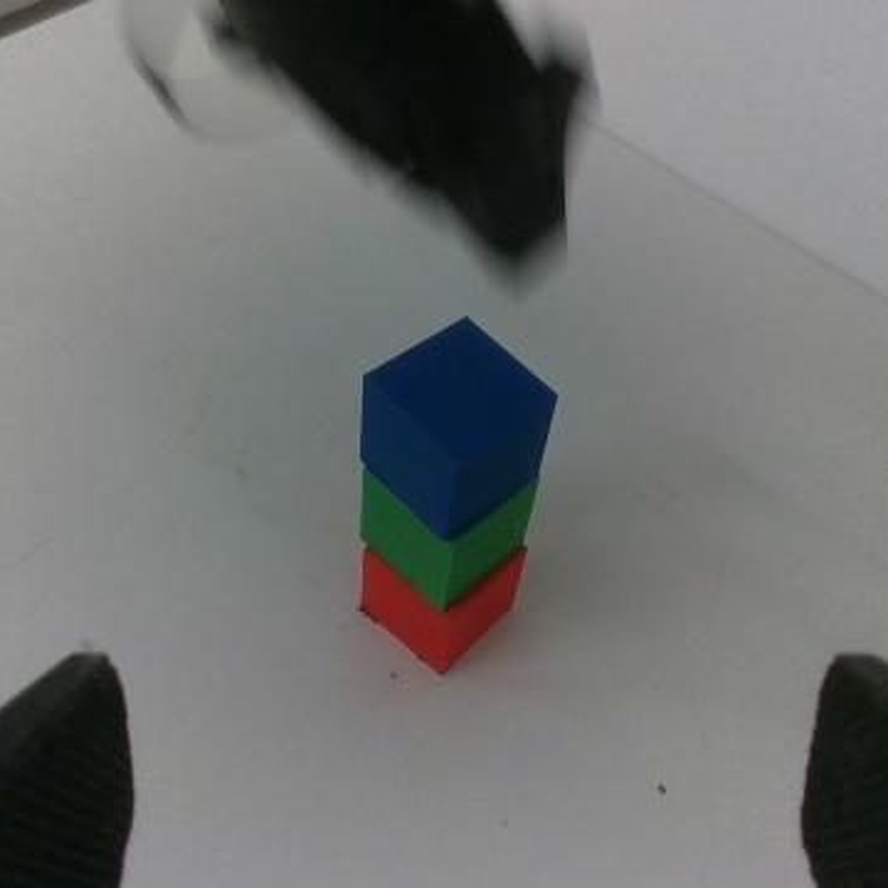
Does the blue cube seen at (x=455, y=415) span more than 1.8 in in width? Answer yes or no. yes
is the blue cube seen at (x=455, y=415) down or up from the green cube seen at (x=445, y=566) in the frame up
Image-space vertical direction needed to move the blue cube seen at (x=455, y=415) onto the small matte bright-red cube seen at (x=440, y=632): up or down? down
